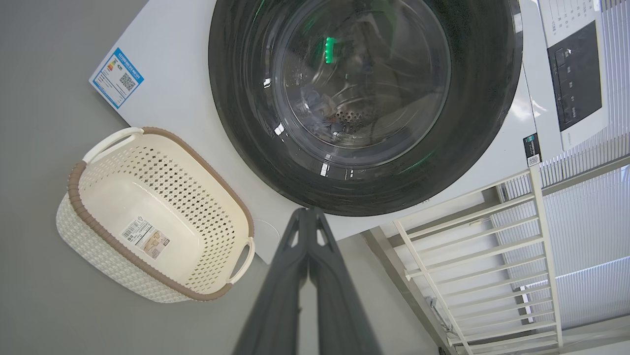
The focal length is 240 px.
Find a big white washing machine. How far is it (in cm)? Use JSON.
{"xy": [360, 107], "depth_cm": 43.8}
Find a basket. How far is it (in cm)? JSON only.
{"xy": [154, 218], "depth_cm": 47.5}
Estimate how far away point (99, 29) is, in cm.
53.8
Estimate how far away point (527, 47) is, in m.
0.32
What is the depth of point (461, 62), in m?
0.34
